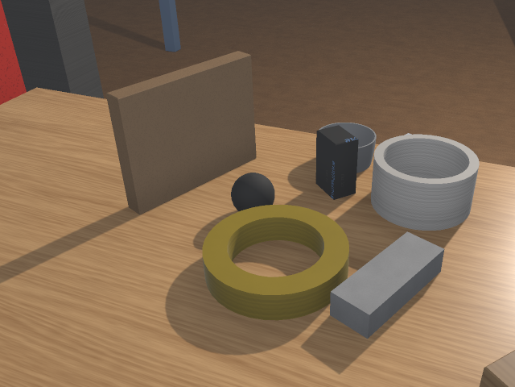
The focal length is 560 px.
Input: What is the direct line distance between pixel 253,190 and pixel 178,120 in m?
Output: 0.097 meters
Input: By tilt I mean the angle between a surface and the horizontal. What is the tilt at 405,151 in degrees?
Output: 90°
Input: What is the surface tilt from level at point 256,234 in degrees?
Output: 90°
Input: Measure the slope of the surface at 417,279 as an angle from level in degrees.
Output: 89°
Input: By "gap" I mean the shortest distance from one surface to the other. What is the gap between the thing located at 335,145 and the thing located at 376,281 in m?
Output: 0.097 meters
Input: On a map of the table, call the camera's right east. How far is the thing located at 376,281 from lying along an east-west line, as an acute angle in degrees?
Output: 44°
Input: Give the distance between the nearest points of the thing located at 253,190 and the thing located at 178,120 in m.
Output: 0.055 meters
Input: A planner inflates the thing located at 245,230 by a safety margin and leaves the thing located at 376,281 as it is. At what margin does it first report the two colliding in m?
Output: 0.008 meters
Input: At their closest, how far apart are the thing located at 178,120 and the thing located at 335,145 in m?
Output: 0.083 meters
